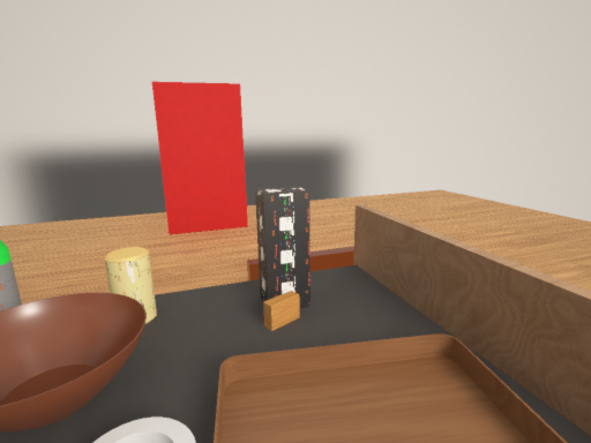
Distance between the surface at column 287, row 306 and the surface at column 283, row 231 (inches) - 4.9 in
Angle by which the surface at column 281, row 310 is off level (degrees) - 90 deg
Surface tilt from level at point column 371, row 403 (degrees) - 0 deg
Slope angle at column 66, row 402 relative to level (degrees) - 54 deg
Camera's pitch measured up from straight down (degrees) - 75 deg
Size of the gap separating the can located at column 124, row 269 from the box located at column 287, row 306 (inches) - 7.6 in
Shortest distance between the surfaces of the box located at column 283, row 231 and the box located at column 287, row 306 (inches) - 0.5 in
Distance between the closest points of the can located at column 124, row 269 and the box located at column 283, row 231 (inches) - 7.4 in
